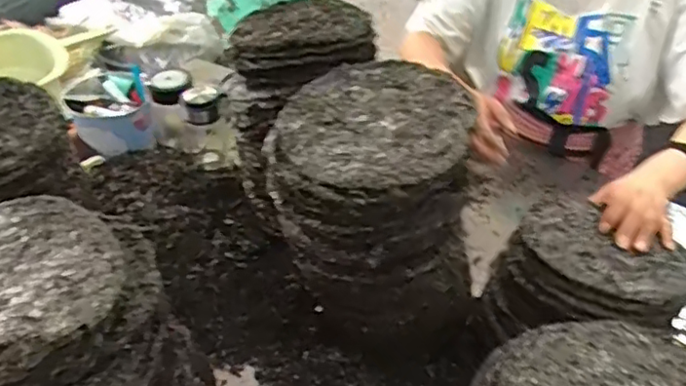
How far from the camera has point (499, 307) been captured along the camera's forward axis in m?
0.744

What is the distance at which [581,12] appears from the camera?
105.1 centimetres

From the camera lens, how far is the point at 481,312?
780 millimetres

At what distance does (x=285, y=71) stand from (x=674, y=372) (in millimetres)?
553

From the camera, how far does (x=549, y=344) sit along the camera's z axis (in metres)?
0.559

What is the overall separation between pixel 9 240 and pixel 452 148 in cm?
41.8

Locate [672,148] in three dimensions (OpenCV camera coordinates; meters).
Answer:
(0.474, -0.064, 0.863)

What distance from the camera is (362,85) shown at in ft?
2.234

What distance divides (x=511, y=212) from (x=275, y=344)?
479mm

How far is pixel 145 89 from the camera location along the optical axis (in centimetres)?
108.6

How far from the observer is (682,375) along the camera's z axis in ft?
1.702

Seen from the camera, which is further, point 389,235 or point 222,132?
point 222,132

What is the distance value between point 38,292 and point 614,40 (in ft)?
3.107

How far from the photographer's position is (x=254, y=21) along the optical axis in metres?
0.868

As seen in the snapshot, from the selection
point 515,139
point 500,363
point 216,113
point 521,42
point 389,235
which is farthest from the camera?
point 515,139

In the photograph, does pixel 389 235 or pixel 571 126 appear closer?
pixel 389 235

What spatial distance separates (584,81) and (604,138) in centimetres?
15.4

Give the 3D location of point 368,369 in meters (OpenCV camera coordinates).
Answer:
(0.033, 0.224, 0.762)

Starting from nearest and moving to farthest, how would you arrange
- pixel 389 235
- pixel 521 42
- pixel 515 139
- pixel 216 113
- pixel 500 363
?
pixel 500 363
pixel 389 235
pixel 216 113
pixel 521 42
pixel 515 139

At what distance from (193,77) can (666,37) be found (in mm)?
809

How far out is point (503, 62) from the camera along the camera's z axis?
114.3cm

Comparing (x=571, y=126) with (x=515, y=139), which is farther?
(x=515, y=139)

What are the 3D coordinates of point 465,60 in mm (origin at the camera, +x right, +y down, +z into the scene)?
(262, -283, 1286)
